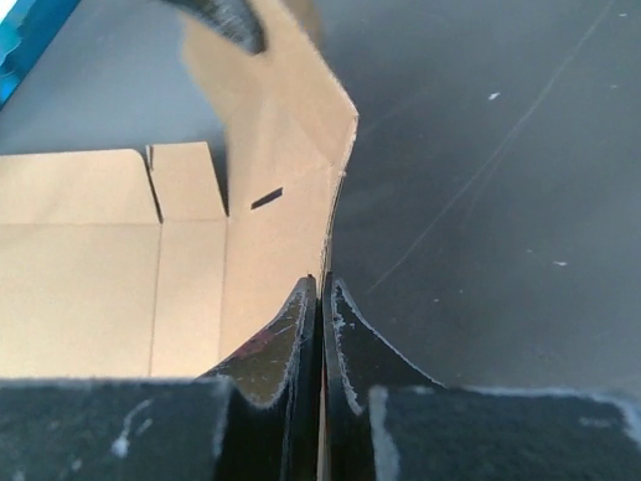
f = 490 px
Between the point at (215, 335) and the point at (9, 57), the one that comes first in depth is the point at (215, 335).
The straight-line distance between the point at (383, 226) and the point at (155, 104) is 210mm.
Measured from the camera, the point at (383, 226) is 321mm away.
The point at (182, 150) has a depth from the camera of 364mm.
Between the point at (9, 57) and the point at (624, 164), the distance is 479mm.
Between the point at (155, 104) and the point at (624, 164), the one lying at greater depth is the point at (155, 104).
